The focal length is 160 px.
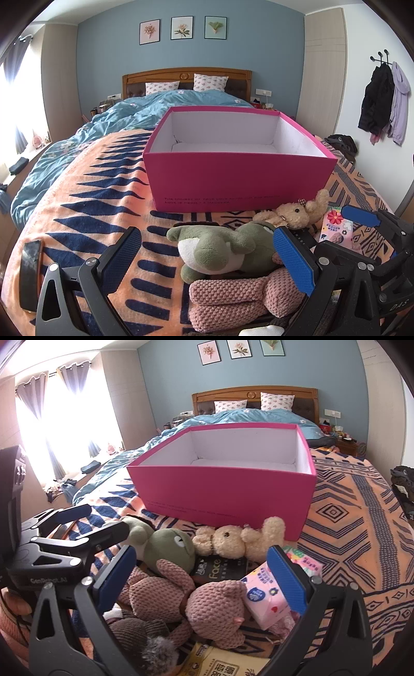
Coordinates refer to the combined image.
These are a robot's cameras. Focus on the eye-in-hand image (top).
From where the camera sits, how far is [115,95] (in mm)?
1840

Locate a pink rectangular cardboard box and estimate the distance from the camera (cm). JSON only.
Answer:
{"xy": [233, 178], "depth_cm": 20.5}

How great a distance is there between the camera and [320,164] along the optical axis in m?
0.194

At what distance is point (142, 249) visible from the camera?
0.608ft

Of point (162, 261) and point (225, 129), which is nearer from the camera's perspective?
point (162, 261)

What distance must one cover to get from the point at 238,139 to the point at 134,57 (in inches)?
89.85

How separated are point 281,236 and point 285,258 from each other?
15mm

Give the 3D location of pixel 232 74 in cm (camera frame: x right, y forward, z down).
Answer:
(31.6, 172.9, -141.2)

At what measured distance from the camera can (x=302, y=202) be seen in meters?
0.203

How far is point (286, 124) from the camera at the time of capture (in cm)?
32.1

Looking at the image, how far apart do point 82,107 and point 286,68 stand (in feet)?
10.804

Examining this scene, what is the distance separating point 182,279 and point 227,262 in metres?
0.063

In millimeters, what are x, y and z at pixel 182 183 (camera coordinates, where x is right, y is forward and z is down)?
(-34, 207, 2)

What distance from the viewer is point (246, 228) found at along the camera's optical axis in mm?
162

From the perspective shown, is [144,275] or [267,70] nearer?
[144,275]

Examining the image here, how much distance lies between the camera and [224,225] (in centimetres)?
22.7

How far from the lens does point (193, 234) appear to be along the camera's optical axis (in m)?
0.156

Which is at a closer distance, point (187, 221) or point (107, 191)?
point (187, 221)
